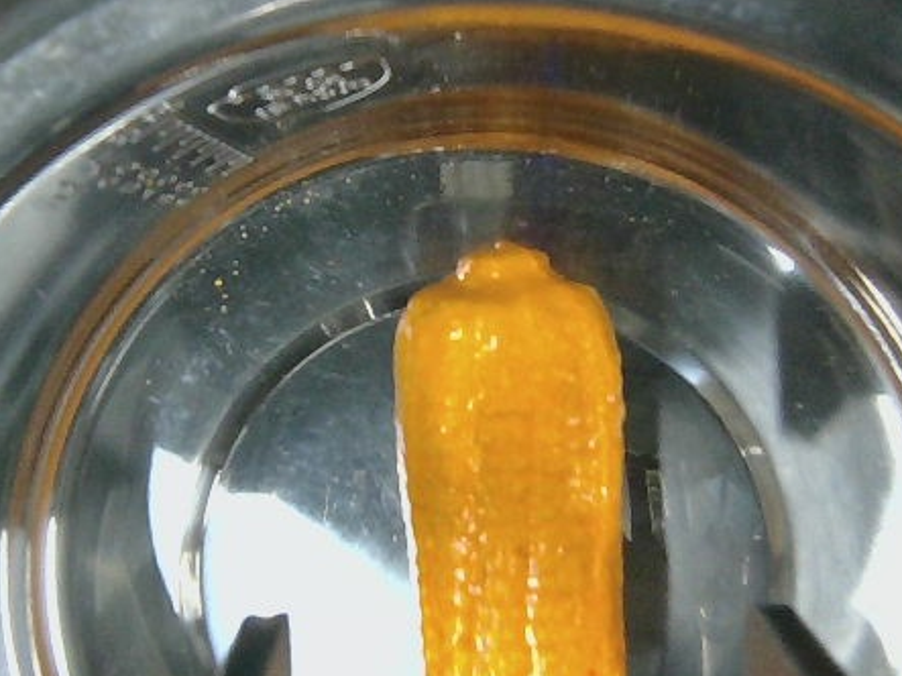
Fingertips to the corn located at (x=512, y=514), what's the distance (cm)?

About 3 centimetres from the corn located at (x=512, y=514).

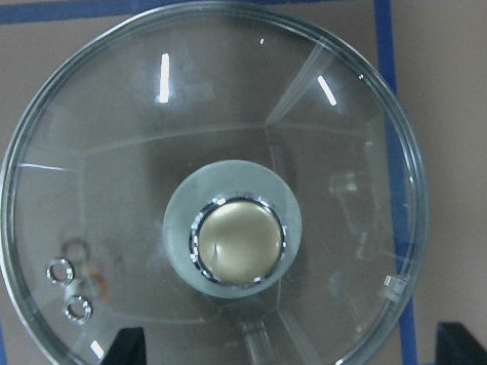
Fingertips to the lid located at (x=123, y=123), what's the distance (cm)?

About 16 centimetres from the lid located at (x=123, y=123).

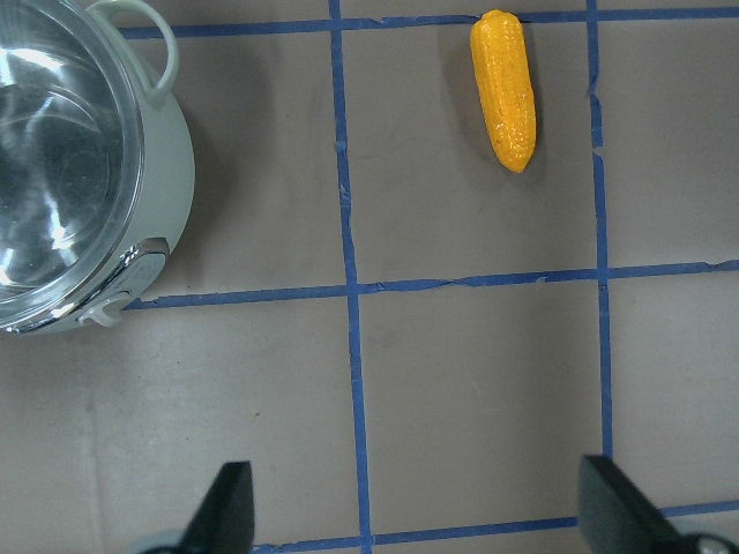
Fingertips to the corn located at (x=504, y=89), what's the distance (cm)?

About 37 centimetres from the corn located at (x=504, y=89).

